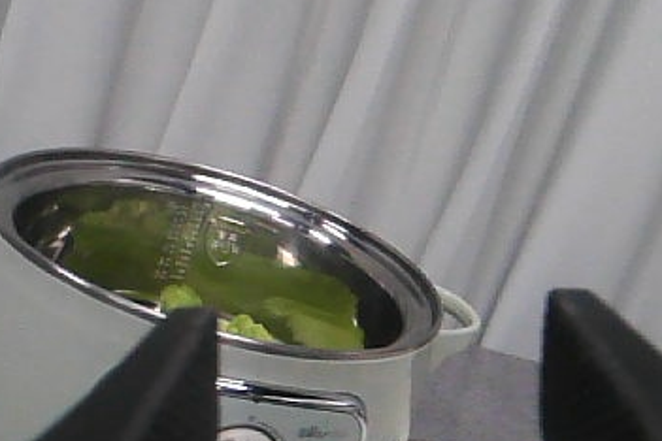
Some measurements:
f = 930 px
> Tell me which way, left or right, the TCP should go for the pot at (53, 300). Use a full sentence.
For alignment with the pot at (53, 300), the direction of travel is left.
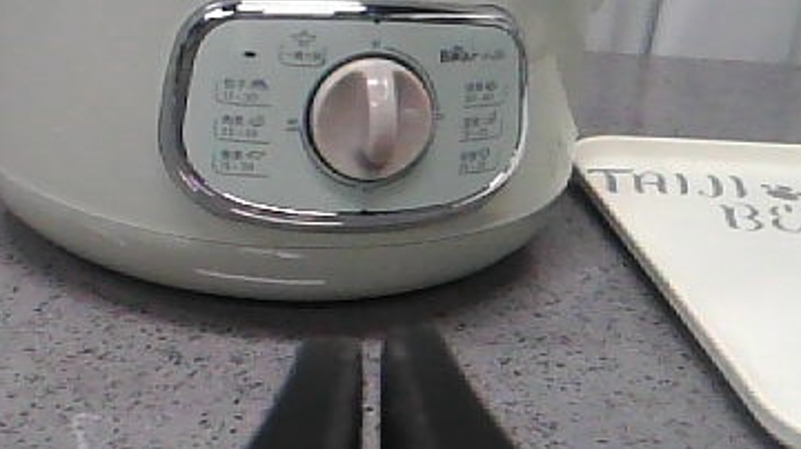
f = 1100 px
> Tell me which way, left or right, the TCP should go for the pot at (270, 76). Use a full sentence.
For alignment with the pot at (270, 76), the direction of travel is left.
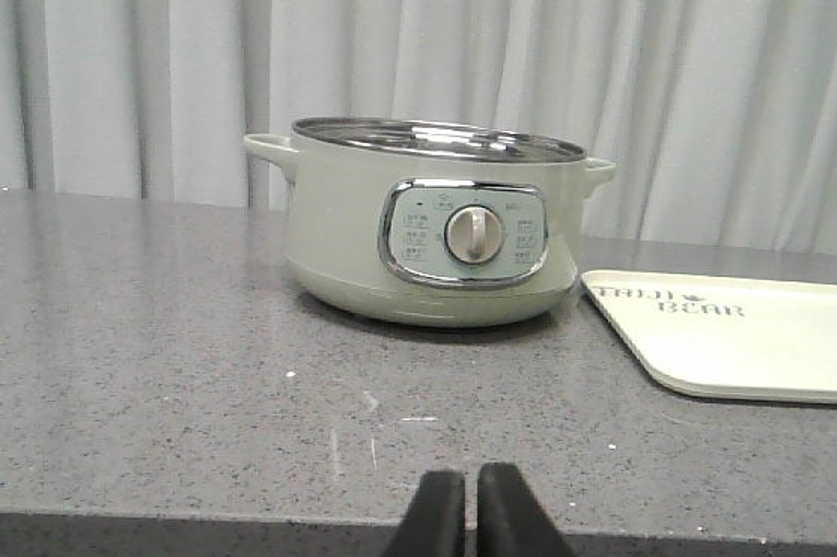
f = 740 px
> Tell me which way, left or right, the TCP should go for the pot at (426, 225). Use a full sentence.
For alignment with the pot at (426, 225), the direction of travel is left.
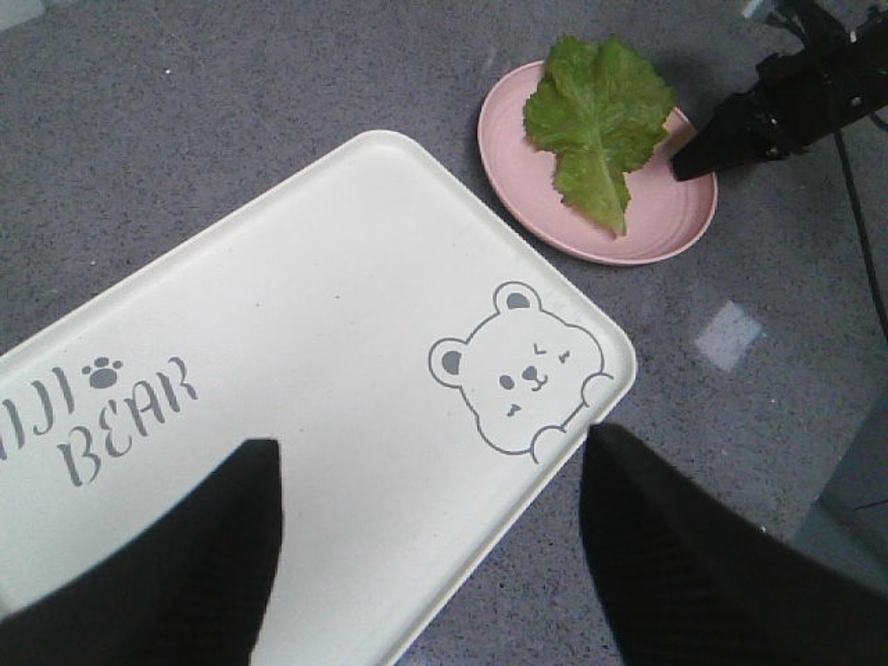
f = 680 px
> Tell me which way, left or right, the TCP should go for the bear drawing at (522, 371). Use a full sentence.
For alignment with the bear drawing at (522, 371), the direction of travel is right.
